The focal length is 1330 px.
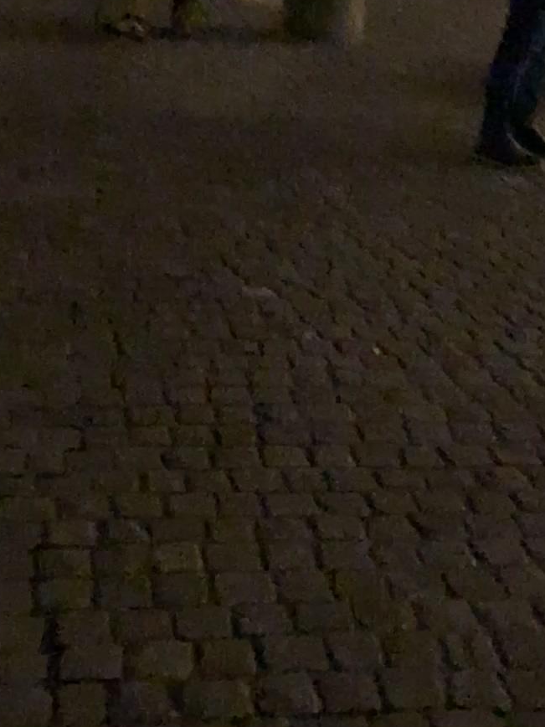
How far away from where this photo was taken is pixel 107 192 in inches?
185

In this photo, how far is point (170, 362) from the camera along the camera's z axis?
3.27m

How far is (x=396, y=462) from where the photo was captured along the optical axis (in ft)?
9.24

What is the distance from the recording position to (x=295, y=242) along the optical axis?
4251 mm

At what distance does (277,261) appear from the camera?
407 cm

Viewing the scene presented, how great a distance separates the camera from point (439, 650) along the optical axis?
2.17m

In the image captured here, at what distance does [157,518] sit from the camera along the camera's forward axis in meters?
2.54
